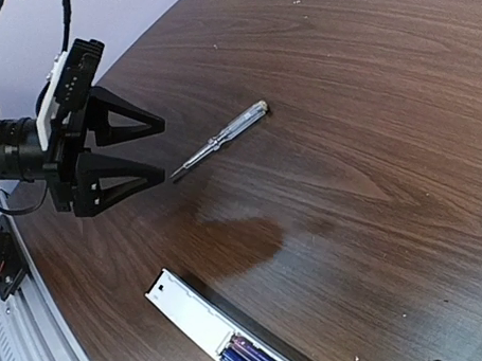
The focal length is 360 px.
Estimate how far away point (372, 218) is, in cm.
26.4
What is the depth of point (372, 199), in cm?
27.2
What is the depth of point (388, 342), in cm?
21.3
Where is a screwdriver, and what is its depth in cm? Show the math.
Pixel: (257, 110)
Edges: (170, 176), (266, 104)
Size in the image = sqrt((266 - 170)**2 + (176 - 104)**2) = 120 px
Actual size ~ 12.8 cm
Distance from the camera = focal length * actual size / size in the image = 360 * 12.8 / 120 = 38.4 cm
